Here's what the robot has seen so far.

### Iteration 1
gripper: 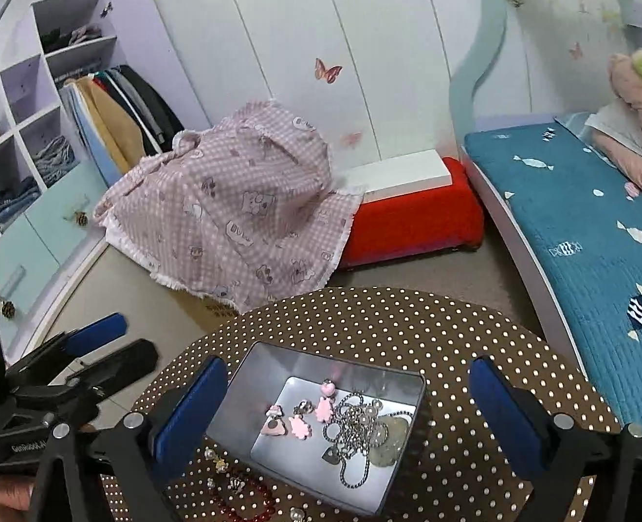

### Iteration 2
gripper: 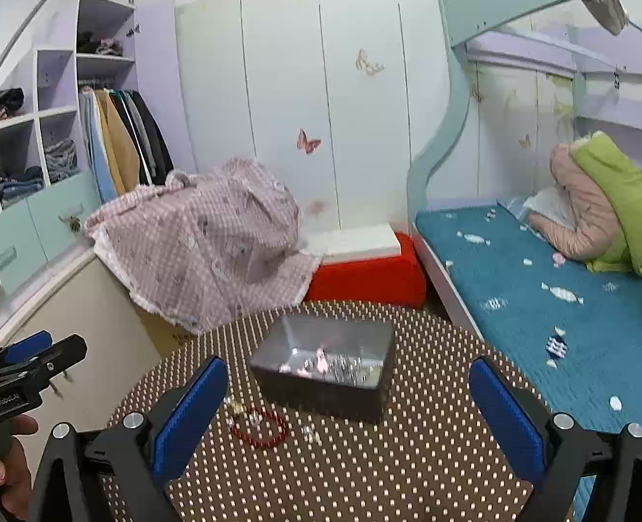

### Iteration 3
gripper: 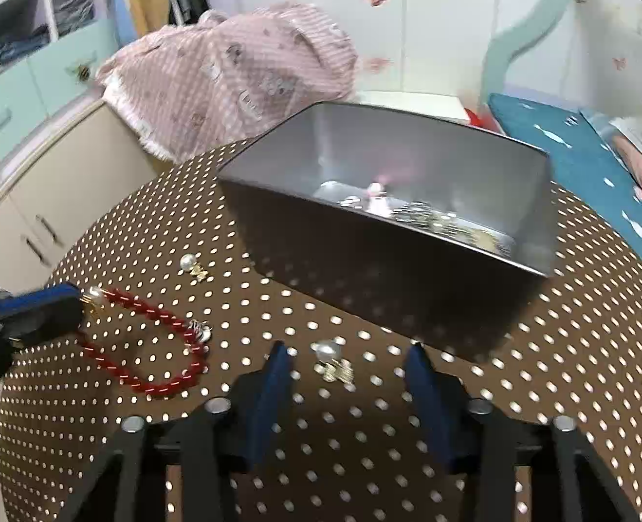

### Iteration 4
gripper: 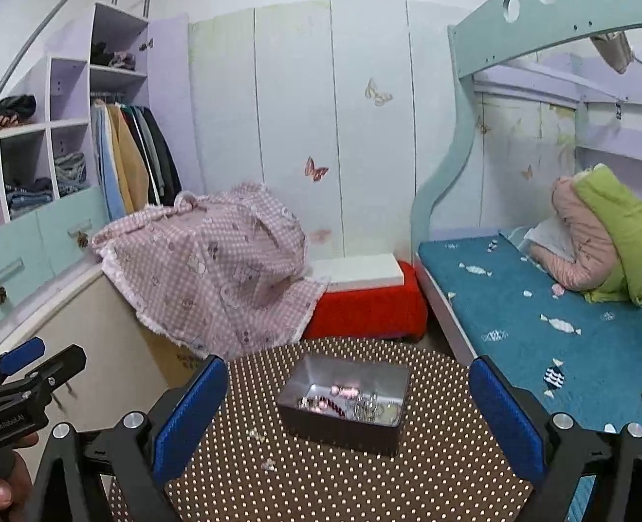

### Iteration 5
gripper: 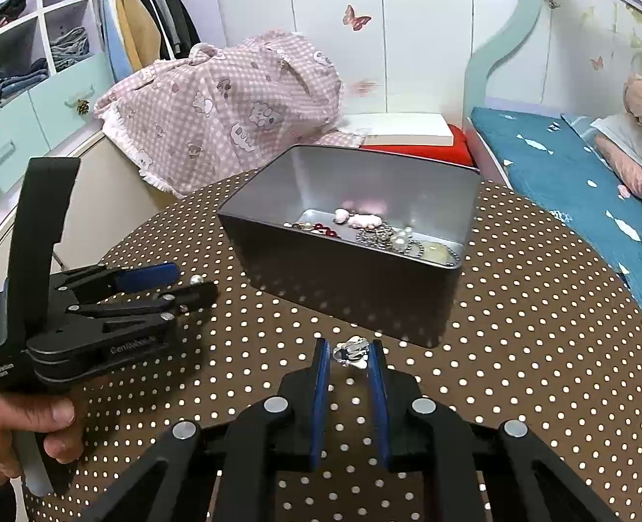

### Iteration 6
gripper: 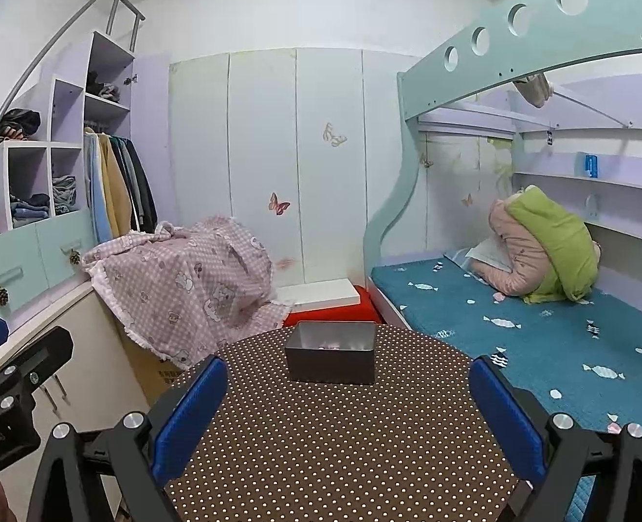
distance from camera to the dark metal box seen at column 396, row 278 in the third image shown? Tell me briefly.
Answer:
Its depth is about 4 inches.
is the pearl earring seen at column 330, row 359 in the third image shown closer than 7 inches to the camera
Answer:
yes
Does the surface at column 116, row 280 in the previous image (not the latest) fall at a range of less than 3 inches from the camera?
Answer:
no
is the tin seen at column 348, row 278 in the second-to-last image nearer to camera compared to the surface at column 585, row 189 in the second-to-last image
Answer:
yes
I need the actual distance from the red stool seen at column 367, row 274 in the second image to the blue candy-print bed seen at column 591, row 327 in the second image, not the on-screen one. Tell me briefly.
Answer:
It's about 38 inches.
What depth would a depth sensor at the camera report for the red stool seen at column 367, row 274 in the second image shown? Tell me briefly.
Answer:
About 53 inches.
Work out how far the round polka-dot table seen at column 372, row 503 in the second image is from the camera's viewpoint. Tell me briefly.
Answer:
Approximately 8 inches.
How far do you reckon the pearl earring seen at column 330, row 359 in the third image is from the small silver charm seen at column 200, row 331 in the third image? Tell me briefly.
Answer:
approx 3 inches
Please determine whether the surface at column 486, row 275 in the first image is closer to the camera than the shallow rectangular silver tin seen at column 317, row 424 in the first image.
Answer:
no
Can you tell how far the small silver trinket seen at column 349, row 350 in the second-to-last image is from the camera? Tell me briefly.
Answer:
Estimated at 5 inches.
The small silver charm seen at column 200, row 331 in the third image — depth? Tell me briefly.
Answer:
6 inches from the camera.
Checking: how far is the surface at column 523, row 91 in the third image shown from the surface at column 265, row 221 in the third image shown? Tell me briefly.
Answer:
Roughly 59 inches.
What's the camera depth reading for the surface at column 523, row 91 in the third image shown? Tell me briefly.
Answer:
It's roughly 39 inches from the lens.
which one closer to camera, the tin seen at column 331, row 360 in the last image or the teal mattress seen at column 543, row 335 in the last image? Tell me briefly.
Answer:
The tin sits closer.
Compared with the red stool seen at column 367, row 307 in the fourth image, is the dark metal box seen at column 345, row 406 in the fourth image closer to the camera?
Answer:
yes
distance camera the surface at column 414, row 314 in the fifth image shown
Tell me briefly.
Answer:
The depth is 6 inches.
